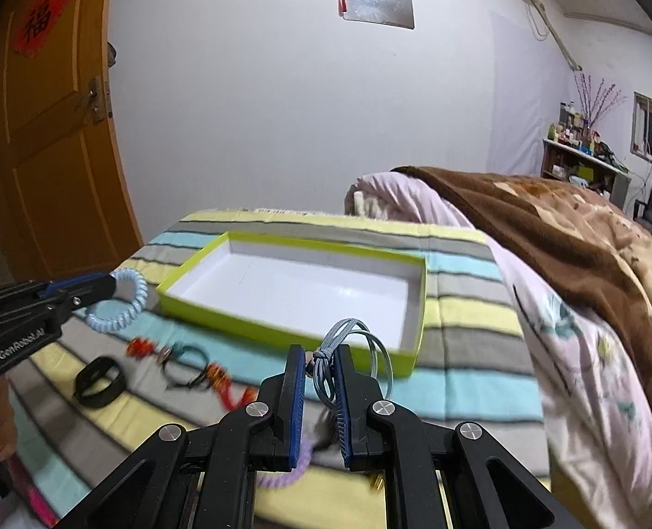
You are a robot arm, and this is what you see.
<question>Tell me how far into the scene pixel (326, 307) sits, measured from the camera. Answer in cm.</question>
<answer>29.7 cm</answer>
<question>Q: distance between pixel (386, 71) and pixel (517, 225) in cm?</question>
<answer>108.7 cm</answer>
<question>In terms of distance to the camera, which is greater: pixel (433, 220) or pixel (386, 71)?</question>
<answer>Pixel (386, 71)</answer>
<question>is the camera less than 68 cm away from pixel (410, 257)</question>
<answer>Yep</answer>
